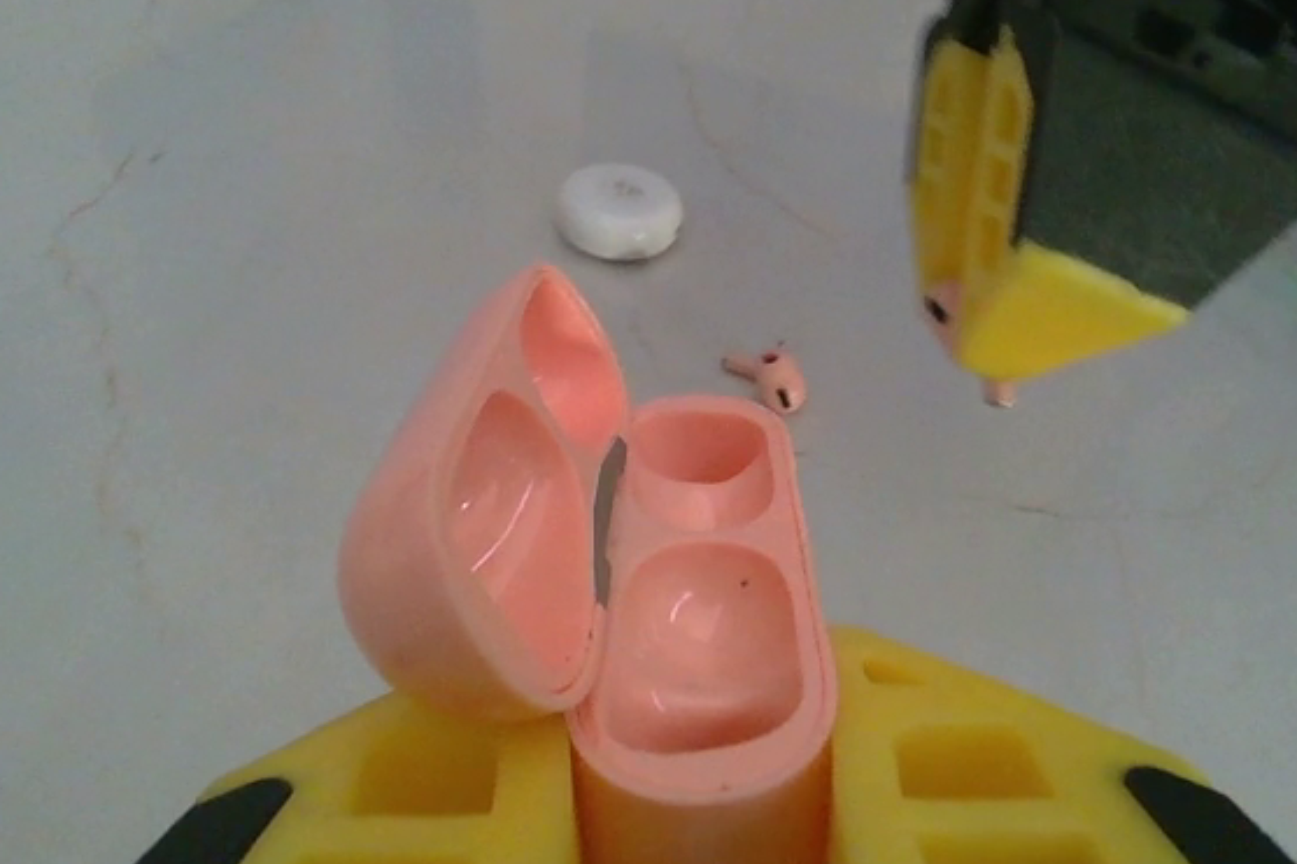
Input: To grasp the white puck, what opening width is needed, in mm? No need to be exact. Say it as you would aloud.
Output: forty-nine millimetres
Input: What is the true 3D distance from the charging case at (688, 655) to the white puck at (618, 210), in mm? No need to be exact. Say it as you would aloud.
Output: two hundred eighty-four millimetres
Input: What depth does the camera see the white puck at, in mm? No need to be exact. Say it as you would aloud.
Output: three hundred forty-eight millimetres
